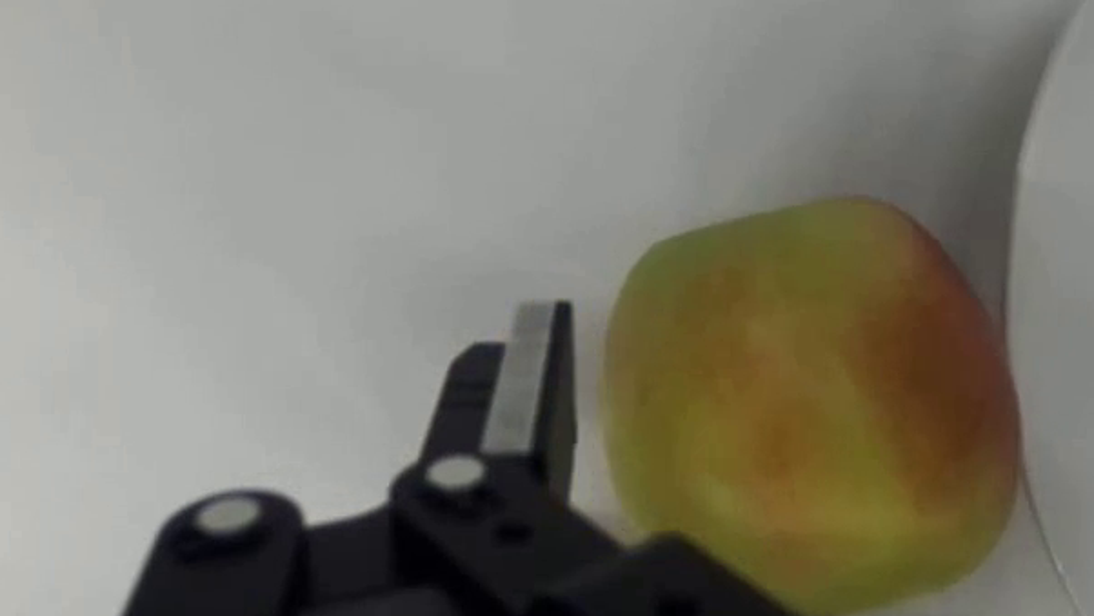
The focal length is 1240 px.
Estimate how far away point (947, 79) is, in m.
0.230
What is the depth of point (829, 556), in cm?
18.7
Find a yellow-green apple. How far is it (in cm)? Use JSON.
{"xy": [804, 393], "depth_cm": 18.6}
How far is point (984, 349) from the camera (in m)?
0.199
